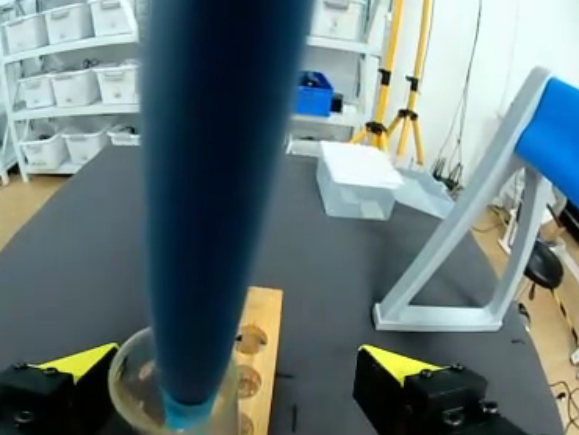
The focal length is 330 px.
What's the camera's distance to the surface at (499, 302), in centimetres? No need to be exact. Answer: 30 centimetres
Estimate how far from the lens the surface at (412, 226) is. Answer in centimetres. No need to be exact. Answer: 48 centimetres
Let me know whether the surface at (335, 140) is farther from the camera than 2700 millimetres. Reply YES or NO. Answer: NO
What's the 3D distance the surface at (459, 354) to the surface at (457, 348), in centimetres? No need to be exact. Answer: 1 centimetre
